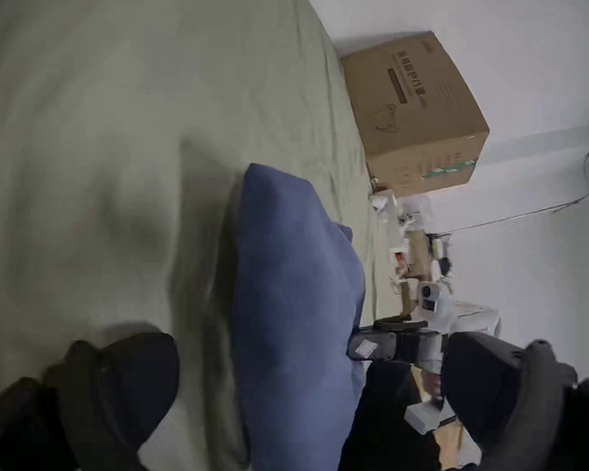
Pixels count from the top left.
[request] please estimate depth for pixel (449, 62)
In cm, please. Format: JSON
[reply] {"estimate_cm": 72.0}
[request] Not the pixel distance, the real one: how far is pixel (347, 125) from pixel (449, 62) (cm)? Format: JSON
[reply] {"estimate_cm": 66.6}
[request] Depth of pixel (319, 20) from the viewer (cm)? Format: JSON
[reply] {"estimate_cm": 71.4}
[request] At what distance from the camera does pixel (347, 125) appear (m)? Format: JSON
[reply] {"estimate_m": 0.618}
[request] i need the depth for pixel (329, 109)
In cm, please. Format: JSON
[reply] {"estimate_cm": 46.6}
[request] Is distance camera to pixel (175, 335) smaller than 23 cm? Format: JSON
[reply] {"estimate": true}
